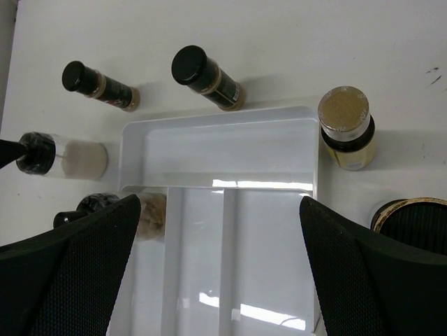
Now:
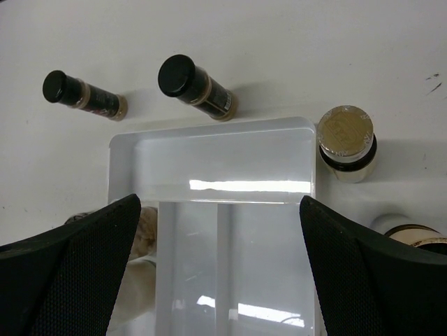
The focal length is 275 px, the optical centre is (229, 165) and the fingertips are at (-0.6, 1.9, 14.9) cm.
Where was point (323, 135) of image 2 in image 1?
[323, 113]
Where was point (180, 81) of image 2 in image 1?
[192, 70]
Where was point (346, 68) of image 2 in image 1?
[349, 62]
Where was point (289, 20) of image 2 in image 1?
[296, 17]
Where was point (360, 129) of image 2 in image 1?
[357, 107]
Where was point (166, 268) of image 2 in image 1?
[173, 258]
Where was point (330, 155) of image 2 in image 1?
[330, 132]
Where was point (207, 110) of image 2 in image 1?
[216, 100]
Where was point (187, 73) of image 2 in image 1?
[199, 62]
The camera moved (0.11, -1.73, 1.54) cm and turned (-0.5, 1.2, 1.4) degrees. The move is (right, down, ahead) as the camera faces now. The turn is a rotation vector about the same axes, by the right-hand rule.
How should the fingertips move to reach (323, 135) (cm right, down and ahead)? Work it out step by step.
Match in image 1: (323, 113)
Lens distortion: small
Corrected for the turn = (323, 113) rotated by (0.5, -1.2, -1.4) degrees = (315, 109)
Parallax in y = 109 - 135 = -26 px
Pixels from centre = 109 - 165 = -56 px
Depth = (focal length * move down - pixels from centre * move ahead) / parallax = (275 * (-1.73) - (-56) * 1.54) / (-26) = (-475.75 - (-86.24)) / (-26) = -389.51 / (-26) = 15.0 cm
Right of the camera = (x - centre x) * depth / focal length = (323 - 229) * 15.0 / 275 = 5.1 cm
Down from the camera = (y - centre y) * depth / focal length = (135 - 165) * 15.0 / 275 = -1.6 cm
From the fingertips = (right, down, depth) - fingertips = (5.1, -1.6, 15.0) - (-0.6, 1.9, 14.9) = (5.7, -3.5, 0.1) cm
Between the fingers? no
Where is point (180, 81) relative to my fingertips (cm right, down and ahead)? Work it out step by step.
Match in image 1: (192, 70)
Lens distortion: small
Corrected for the turn = (192, 70) rotated by (0.5, -1.2, -1.4) degrees = (184, 68)
Parallax in y = 68 - 81 = -13 px
Pixels from centre = 68 - 165 = -97 px
Depth = (focal length * move down - pixels from centre * move ahead) / parallax = (275 * (-1.73) - (-97) * 1.54) / (-13) = (-475.75 - (-149.38)) / (-13) = -326.37 / (-13) = 25.1 cm
Right of the camera = (x - centre x) * depth / focal length = (180 - 229) * 25.1 / 275 = -4.5 cm
Down from the camera = (y - centre y) * depth / focal length = (81 - 165) * 25.1 / 275 = -7.7 cm
From the fingertips = (right, down, depth) - fingertips = (-4.5, -7.7, 25.1) - (-0.6, 1.9, 14.9) = (-3.9, -9.6, 10.2) cm
Between the fingers? no
